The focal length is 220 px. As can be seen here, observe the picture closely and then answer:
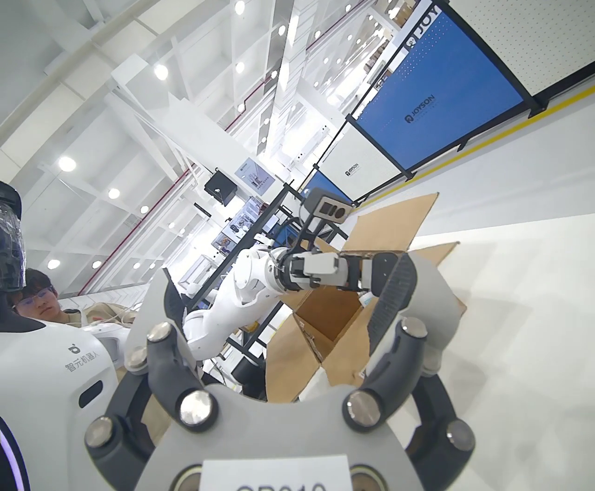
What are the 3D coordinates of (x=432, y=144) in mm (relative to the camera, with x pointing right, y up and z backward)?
(1647, 1175, -2518)

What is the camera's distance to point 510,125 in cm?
182.4

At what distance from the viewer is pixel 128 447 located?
0.181 ft

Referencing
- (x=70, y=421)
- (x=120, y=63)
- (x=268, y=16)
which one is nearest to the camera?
(x=70, y=421)

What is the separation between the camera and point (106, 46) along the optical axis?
127.69 inches

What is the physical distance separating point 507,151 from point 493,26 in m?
0.923

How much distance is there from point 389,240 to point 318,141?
17.980ft

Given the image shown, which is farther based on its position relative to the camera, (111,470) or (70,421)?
(70,421)

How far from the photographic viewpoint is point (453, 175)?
7.036 ft

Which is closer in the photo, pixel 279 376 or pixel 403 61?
pixel 279 376

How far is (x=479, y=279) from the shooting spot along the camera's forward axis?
396 millimetres

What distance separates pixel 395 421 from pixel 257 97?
653.6cm

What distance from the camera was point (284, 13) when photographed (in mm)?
4094

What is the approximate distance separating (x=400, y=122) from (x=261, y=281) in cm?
293.3

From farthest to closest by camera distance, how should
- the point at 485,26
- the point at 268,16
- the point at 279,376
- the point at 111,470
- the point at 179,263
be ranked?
the point at 179,263 → the point at 268,16 → the point at 485,26 → the point at 279,376 → the point at 111,470

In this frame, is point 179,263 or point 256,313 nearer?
point 256,313

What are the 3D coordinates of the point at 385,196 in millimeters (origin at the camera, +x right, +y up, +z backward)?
(1458, 744, -3446)

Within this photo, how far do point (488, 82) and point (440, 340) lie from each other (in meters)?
2.675

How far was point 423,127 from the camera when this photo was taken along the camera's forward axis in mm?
2407

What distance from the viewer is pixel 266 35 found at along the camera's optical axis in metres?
4.187

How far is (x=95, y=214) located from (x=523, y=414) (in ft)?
20.038

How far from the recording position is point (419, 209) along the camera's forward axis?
396mm

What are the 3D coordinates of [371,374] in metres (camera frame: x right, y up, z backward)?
(0.023, -0.038, -0.065)
